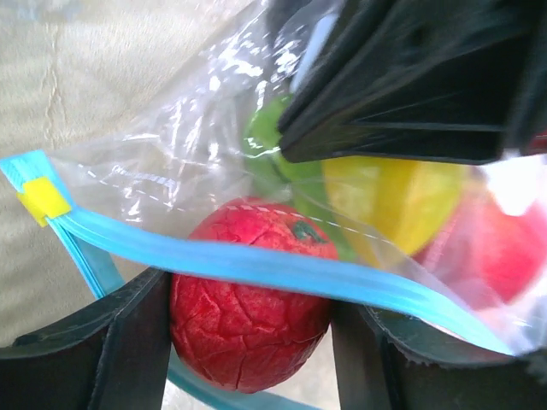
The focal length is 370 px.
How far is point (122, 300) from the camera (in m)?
0.097
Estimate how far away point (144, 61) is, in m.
0.200
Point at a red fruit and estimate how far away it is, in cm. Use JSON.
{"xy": [489, 254], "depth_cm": 16.5}
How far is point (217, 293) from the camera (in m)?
0.109
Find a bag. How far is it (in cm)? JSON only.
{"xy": [408, 217], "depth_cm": 15.3}
